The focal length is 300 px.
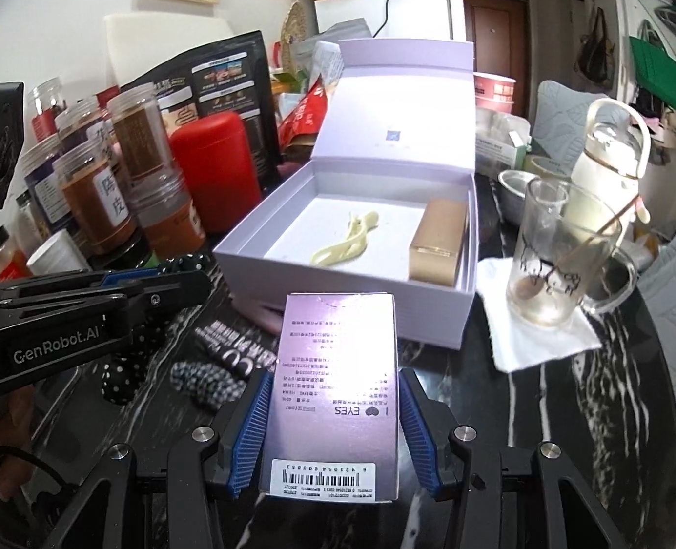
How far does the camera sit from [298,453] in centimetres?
9.4

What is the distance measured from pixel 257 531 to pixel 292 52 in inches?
32.02

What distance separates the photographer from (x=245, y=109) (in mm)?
393

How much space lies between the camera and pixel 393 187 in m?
0.384

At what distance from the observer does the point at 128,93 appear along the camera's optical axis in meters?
0.214

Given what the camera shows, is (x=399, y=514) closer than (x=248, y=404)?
No

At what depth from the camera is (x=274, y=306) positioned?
271mm

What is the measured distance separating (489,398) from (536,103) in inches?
148.15

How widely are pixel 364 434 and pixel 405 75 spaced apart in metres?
0.496

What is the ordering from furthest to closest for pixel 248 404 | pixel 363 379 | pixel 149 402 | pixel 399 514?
pixel 149 402 → pixel 399 514 → pixel 363 379 → pixel 248 404

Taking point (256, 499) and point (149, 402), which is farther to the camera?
point (149, 402)

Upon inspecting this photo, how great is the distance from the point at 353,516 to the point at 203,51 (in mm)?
564

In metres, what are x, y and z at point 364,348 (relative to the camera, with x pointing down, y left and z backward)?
(0.030, -0.011, -0.119)

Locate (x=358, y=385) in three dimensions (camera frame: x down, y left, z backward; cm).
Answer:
(4.2, -0.8, -10.9)

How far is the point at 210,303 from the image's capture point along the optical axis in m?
0.289

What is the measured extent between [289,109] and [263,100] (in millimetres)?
185

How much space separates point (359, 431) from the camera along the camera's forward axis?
0.321ft

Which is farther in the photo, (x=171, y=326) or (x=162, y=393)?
(x=171, y=326)

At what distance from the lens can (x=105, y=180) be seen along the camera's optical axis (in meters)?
0.221

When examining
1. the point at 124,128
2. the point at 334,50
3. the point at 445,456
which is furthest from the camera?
the point at 334,50

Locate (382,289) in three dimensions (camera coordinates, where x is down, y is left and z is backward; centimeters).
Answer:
(1.0, -3.1, -20.9)

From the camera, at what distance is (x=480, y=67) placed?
2669 millimetres

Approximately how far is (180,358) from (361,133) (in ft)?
1.170
